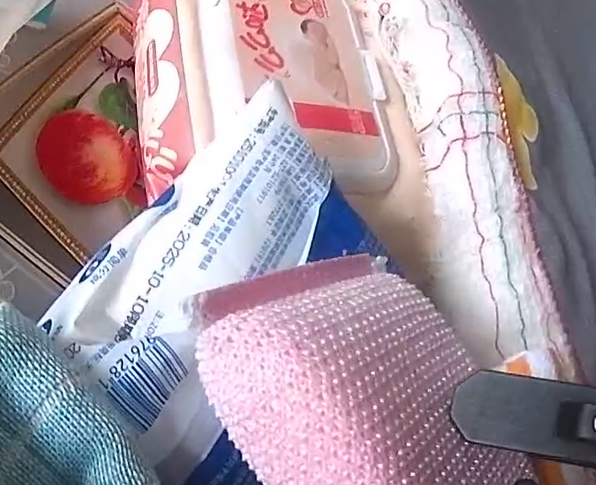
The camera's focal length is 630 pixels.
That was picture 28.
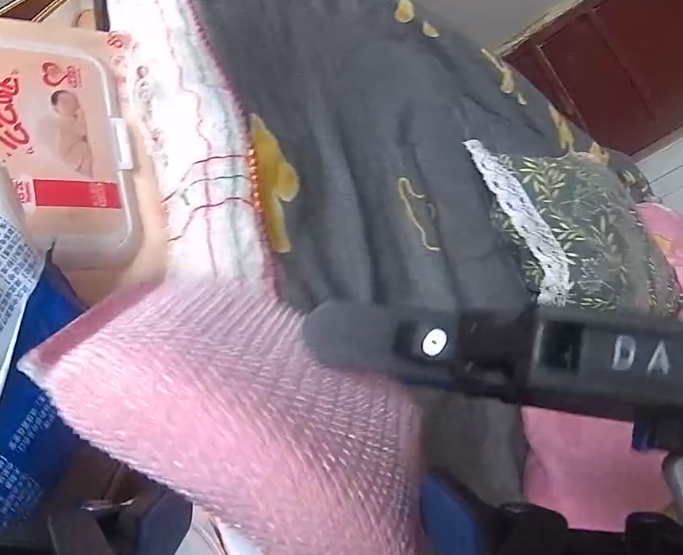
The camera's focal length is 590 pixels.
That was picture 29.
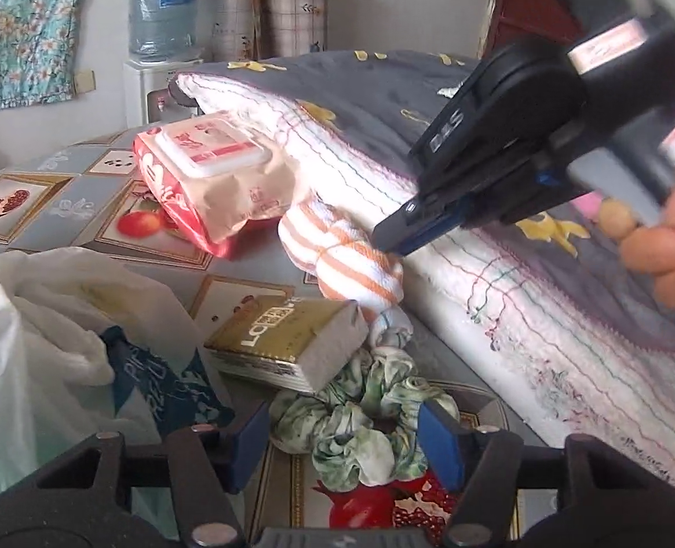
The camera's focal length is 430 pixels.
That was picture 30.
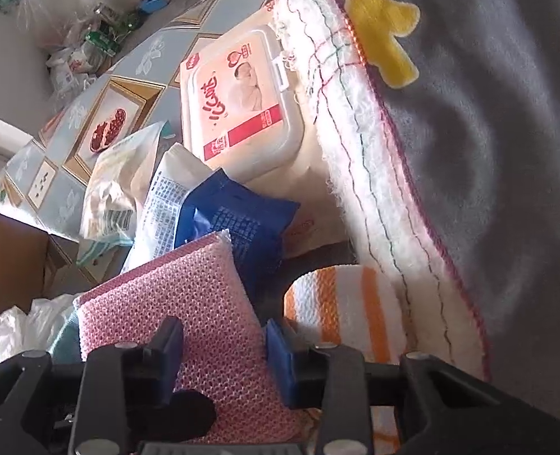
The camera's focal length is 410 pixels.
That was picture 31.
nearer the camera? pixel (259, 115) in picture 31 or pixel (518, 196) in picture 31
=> pixel (518, 196) in picture 31
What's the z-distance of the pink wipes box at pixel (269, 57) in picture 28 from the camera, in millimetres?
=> about 246 mm
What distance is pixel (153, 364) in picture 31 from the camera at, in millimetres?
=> about 92 mm
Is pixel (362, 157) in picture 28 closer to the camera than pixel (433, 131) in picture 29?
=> yep
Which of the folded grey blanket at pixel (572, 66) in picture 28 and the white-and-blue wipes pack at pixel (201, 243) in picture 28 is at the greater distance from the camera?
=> the folded grey blanket
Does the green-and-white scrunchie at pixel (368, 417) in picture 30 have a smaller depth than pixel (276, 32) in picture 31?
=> yep
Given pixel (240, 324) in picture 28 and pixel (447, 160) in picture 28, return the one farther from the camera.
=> pixel (447, 160) in picture 28
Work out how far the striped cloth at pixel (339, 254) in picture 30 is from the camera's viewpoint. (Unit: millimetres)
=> about 253 mm
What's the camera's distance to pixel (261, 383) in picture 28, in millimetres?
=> about 127 mm
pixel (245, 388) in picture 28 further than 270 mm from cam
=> nope
